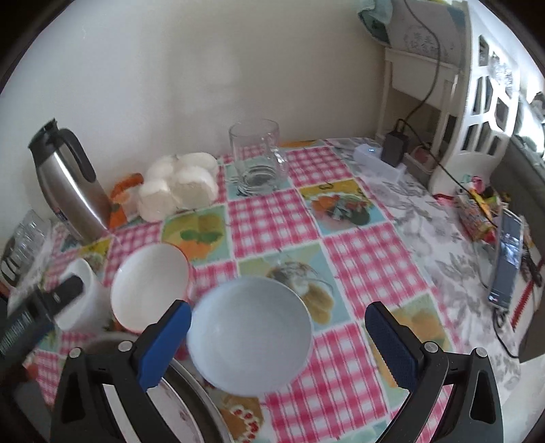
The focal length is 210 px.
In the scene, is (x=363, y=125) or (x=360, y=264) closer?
(x=360, y=264)

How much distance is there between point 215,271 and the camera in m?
0.269

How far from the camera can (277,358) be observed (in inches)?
6.94

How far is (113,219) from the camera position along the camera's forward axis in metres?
0.312

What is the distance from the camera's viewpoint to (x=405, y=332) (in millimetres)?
70

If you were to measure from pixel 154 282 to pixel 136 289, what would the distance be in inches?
1.07

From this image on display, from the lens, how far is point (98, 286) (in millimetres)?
208

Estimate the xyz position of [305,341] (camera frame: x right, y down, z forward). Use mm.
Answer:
(26, 88, 167)

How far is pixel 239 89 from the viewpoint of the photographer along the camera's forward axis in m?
0.377

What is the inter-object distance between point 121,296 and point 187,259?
0.335 feet

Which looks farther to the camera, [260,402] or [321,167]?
[321,167]

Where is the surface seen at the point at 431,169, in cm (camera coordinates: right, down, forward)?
(36.7, -16.7, 37.3)

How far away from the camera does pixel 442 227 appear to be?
11.57 inches

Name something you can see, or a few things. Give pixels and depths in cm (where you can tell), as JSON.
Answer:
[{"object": "glass mug", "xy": [255, 157]}, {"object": "metal dish", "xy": [201, 402], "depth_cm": 13.0}, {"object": "phone", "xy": [508, 256]}, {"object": "pale blue bowl", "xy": [249, 334], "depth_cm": 19.6}, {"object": "red-rimmed bowl", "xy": [150, 286], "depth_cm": 23.7}, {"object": "square bowl", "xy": [82, 300]}]

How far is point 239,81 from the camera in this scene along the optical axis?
362mm

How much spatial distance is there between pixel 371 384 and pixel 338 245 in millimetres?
187

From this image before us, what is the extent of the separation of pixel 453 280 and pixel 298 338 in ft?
0.847

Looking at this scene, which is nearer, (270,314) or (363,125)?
(270,314)
